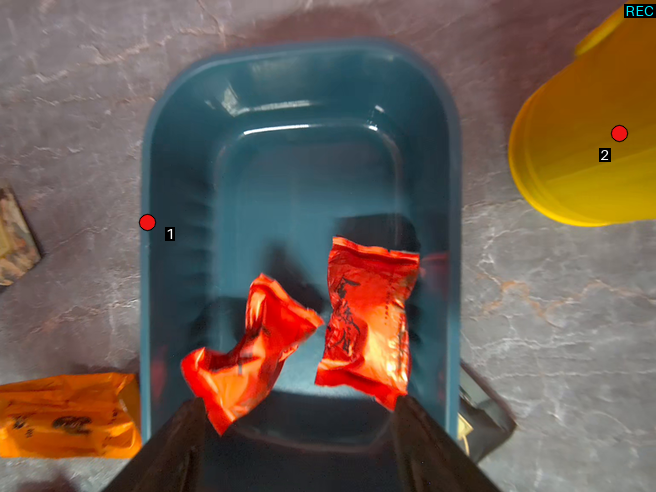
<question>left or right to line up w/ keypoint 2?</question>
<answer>For keypoint 2, it's right.</answer>
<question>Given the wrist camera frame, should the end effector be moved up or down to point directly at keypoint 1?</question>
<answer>Up, in the camera frame.</answer>
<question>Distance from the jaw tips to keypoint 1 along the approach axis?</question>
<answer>About 0.086 metres.</answer>
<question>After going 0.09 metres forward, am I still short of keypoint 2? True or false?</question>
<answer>false</answer>
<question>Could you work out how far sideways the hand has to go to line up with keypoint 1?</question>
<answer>About 0.082 metres left.</answer>
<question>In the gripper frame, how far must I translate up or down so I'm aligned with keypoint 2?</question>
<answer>0.076 metres up relative to the gripper axis.</answer>
